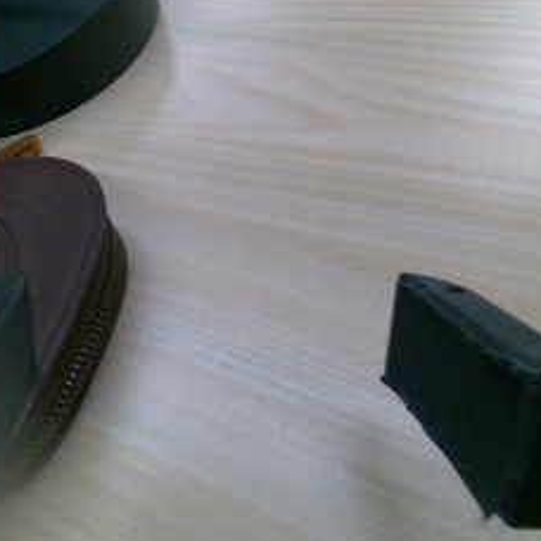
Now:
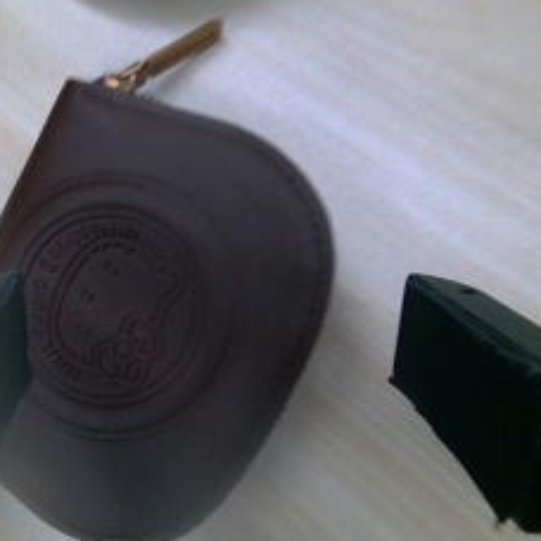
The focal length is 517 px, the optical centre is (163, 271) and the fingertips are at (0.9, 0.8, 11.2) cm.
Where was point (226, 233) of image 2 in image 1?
[31, 209]
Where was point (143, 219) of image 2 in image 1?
out of view
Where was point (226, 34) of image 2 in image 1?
[43, 146]
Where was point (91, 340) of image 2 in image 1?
out of view
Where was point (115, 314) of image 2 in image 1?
out of view
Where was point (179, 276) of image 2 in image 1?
out of view
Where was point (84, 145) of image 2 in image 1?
out of view
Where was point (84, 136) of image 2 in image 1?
out of view
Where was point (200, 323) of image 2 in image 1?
[13, 266]
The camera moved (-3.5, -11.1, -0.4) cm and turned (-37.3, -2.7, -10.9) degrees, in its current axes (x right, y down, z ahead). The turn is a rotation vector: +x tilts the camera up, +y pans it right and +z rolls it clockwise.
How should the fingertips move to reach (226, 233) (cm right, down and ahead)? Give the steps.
Same point in image 1: (31, 209)
Lens distortion: small
Corrected for the turn = (31, 209) rotated by (37.3, 2.7, 10.9) degrees = (71, -261)
Parallax in y = -261 - 233 = -494 px
Pixels from centre = -261 - 271 = -532 px
Depth = (focal length · move down - pixels from centre · move ahead) / parallax = (517 · (-11.1) - (-532) · (-0.4)) / (-494) = (-5738.7 - 212.8) / (-494) = -5951.5 / (-494) = 12.0 cm
Right of the camera = (x - centre x) · depth / focal length = (226 - 163) · 12.0 / 517 = 1.5 cm
Down from the camera = (y - centre y) · depth / focal length = (233 - 271) · 12.0 / 517 = -0.9 cm
From the fingertips = (right, down, depth) - fingertips = (1.5, -0.9, 12.0) - (0.9, 0.8, 11.2) = (0.6, -1.7, 0.8) cm
Is that point where the fingertips would close? maybe
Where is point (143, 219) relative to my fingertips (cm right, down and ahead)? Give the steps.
Same point in image 1: out of view, so can't triangulate
Estimated depth ≈ 12.3 cm
Right of the camera = (x - centre x) · depth / focal length = (143 - 163) · 12.3 / 517 = -0.5 cm
Down from the camera = (y - centre y) · depth / focal length = (219 - 271) · 12.3 / 517 = -1.2 cm
From the fingertips = (right, down, depth) - fingertips = (-0.5, -1.2, 12.3) - (0.9, 0.8, 11.2) = (-1.4, -2.0, 1.1) cm
Is that point where the fingertips would close? no
